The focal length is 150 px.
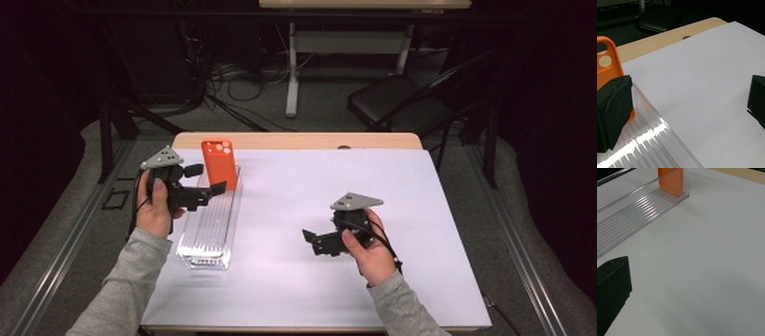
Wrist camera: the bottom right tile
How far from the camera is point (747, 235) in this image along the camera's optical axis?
0.254m

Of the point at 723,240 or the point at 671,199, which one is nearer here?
the point at 723,240

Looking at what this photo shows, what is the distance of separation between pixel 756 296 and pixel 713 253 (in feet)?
0.287

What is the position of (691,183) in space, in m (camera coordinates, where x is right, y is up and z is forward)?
(0.027, 0.175, 0.388)

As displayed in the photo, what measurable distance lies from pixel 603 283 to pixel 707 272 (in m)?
0.176

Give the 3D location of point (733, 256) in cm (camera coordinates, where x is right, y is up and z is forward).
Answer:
(8.2, -0.7, 23.3)

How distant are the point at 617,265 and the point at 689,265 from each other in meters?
0.166

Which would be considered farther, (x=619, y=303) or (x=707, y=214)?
(x=707, y=214)

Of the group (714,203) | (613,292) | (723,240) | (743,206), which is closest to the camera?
(613,292)

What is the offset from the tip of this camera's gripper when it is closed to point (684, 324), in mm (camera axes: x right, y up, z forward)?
(-12, -81, 73)

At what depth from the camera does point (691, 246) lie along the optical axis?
0.257 meters

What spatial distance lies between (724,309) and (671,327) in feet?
0.222

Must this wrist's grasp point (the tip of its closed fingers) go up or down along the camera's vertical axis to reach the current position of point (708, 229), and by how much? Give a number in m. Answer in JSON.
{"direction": "up", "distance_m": 0.048}

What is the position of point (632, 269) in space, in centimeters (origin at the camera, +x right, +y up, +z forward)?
(-7.7, -2.7, 24.8)

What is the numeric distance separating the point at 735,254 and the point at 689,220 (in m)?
0.117

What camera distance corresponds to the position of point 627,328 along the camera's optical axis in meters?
0.192

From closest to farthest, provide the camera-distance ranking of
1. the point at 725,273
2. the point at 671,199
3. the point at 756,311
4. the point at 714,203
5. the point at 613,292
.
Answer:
the point at 613,292
the point at 756,311
the point at 725,273
the point at 714,203
the point at 671,199

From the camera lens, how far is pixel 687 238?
10.62 inches

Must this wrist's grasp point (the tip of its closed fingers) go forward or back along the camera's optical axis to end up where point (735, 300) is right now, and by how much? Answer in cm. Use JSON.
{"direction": "forward", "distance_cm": 7.9}

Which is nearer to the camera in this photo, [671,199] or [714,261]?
[714,261]

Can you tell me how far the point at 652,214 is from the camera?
32.7 centimetres

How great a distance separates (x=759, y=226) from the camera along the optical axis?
26.2 centimetres

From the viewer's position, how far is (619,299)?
0.241ft

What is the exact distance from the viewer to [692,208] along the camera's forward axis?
1.059ft

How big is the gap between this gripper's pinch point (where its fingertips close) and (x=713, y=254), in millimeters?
134

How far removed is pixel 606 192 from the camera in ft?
1.354

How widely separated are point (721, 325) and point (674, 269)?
10.1cm
